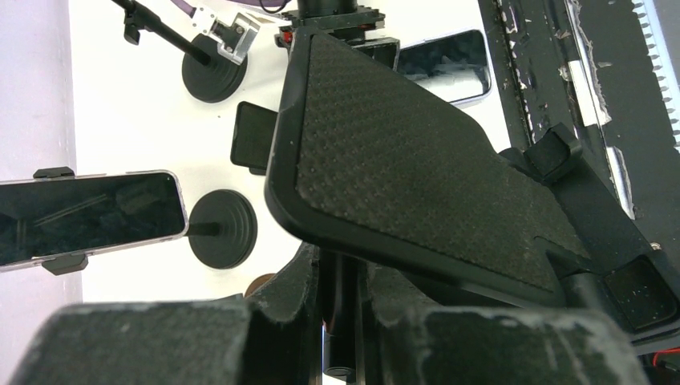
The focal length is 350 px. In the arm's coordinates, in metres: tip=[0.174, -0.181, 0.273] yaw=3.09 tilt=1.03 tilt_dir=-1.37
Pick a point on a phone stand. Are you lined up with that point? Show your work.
Phone stand: pixel (223, 220)
Spot straight below the gripper: (434, 229)
Offset right in the image ~ -0.282 m
Offset up in the image ~ 0.014 m
Image right, in the arm's axes = (cos(yaw), sin(yaw)) = (cos(3.09), sin(3.09)) = (-0.999, 0.052)
Image up, in the arm's axes = (-sin(yaw), cos(yaw)) = (-0.052, -0.999)
Move = offset right * image right + offset up * image up = -0.282 * (-0.999, 0.052) + 0.014 * (-0.052, -0.999) = (0.281, -0.029) m
New position = tip + move = (0.174, -0.181) + (0.281, -0.029) = (0.455, -0.210) m
Distance to move = sqrt(0.281**2 + (-0.029)**2) = 0.282 m
Lined up (within 0.02 m)? 0.282 >= 0.02, so no
